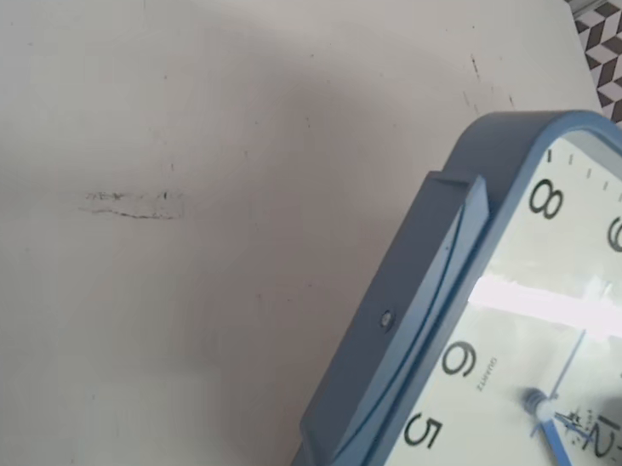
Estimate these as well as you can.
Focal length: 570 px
The spot at pixel x=462, y=191 and the alarm at x=502, y=400 are 6.5 cm apart.
The distance between the lens and the alarm at x=502, y=400 is 18.3 cm.
The z-distance from the camera to the spot at pixel x=82, y=259 is 18.4 cm.
The spot at pixel x=298, y=458 lies at a distance from the spot at pixel x=65, y=187 of about 11.1 cm.
Relative to the camera, the spot at pixel x=65, y=187 sits at a depth of 18.6 cm.
From the look of it, the spot at pixel x=462, y=191 is 16.2 cm from the camera.
